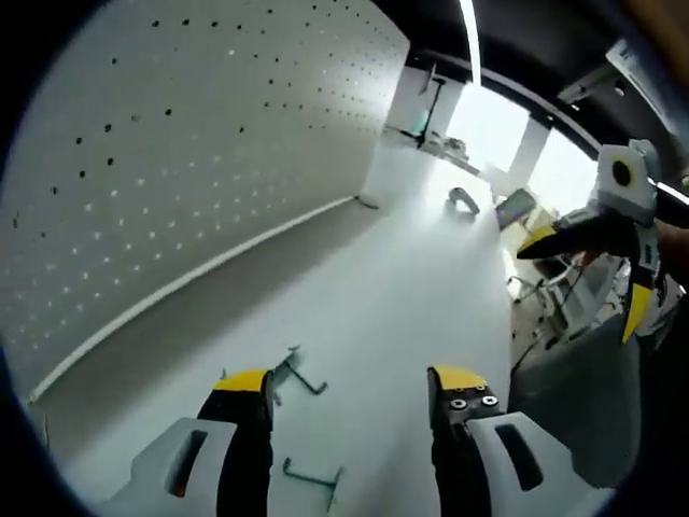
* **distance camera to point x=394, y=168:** 0.805 metres
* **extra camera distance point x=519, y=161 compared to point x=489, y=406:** 3.697 metres
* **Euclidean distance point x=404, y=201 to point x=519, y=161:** 5.441 metres
